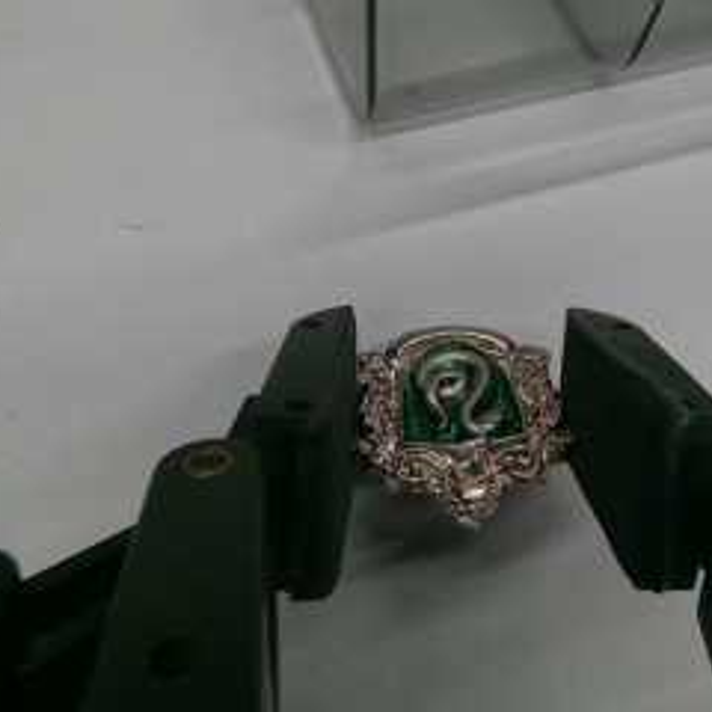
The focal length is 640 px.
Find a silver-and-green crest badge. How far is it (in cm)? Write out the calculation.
Position in the image: (461, 422)
Endpoints: (462, 327), (462, 526)
Size in the image = 526 - 327 = 199 px
Real size ≈ 3.0 cm
Distance = focal length · real size / size in the image = 640 · 3.0 / 199 = 9.6 cm
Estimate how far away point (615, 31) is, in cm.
13.4
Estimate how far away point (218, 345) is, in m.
0.12
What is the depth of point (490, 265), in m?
0.13
